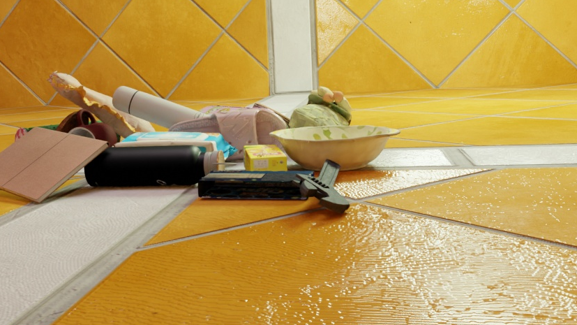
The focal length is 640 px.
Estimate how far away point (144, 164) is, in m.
0.950
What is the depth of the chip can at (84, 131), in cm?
137.9
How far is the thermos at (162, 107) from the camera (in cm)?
127.2
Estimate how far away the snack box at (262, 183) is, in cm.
88.3
